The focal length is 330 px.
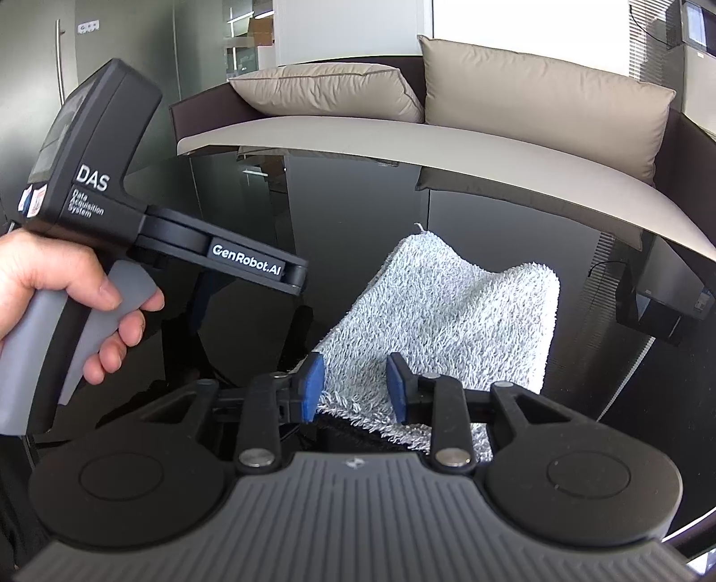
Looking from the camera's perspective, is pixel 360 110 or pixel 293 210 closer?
pixel 293 210

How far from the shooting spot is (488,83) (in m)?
0.93

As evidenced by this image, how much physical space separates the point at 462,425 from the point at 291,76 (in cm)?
158.5

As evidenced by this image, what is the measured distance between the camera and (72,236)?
97 mm

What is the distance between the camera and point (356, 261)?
0.940 feet

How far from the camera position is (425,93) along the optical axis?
3.866 ft

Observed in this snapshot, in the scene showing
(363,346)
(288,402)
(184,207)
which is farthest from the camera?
(184,207)

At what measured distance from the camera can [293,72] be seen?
4.216 ft

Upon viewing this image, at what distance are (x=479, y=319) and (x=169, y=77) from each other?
10.830 ft

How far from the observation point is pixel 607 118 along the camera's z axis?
2.443 ft

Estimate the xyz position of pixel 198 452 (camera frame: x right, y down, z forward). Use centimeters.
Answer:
(-3.1, 3.3, 5.4)

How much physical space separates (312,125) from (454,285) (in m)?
1.08

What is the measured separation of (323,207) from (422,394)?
325 millimetres

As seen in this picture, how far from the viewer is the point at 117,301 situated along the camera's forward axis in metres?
0.13

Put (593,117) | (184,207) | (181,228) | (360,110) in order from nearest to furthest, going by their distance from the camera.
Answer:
(181,228), (184,207), (593,117), (360,110)

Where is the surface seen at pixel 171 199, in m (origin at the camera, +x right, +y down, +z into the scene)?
(-0.306, -0.139, 0.478)

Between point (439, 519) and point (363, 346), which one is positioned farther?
point (363, 346)

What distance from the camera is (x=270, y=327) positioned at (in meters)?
0.22

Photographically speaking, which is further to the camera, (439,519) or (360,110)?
(360,110)

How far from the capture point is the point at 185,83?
2.40m

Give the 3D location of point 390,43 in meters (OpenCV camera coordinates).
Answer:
(0.169, -1.190, 1.330)

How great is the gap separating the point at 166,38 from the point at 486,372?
3411mm

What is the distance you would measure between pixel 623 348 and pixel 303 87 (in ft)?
4.82
